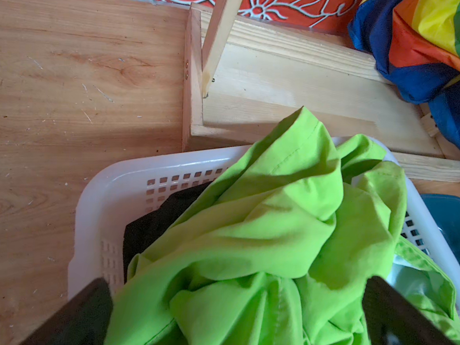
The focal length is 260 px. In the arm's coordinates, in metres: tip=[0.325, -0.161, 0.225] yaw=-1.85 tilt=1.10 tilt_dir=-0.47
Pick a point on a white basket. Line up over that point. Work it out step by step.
White basket: at (133, 186)
Going straight down, the gripper lands at: (192, 304)
Offset right in the picture ≈ -0.047 m
Offset up in the picture ≈ 0.081 m
Picture right, in the arm's axes = (cos(yaw), sin(yaw)) = (cos(-1.85), sin(-1.85)) = (-0.276, -0.961)
Picture up, in the arm's axes = (-sin(yaw), cos(yaw)) = (0.961, -0.276)
Move = offset right · picture right + offset up · picture up = -0.047 · (-0.276, -0.961) + 0.081 · (0.961, -0.276) = (0.091, 0.023) m
Target = tip + move = (0.325, -0.161) + (0.091, 0.023) = (0.416, -0.138) m
Length of the move = √(0.091² + 0.023²) = 0.094 m
Lined up before the move (within 0.02 m)? 0.094 ≥ 0.02, so no
